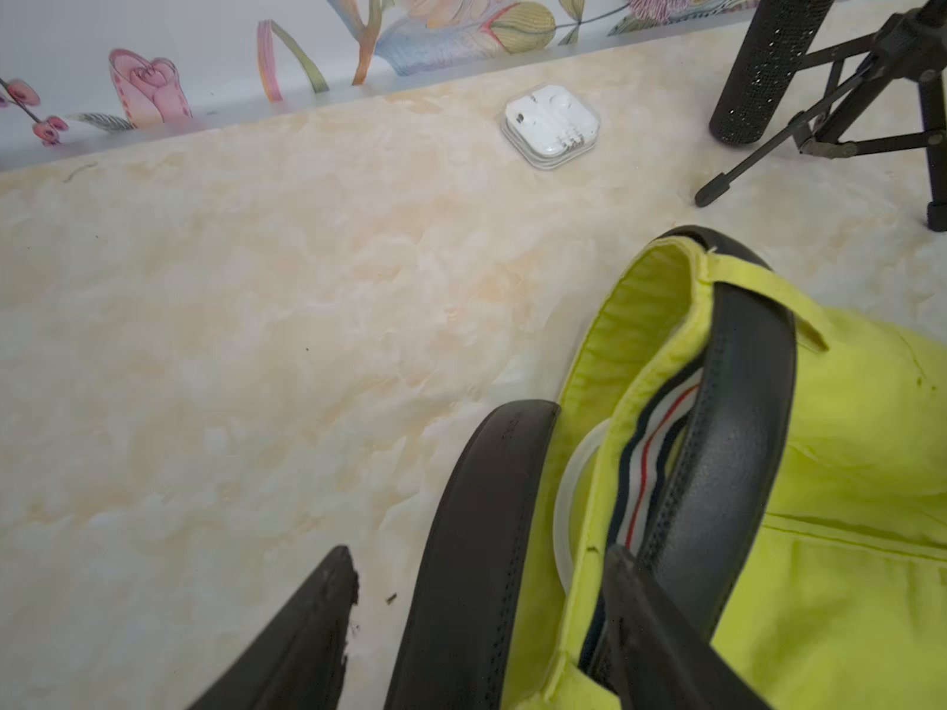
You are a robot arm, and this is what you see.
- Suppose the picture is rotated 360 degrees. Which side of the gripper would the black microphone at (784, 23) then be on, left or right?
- Right
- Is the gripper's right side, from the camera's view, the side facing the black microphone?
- Yes
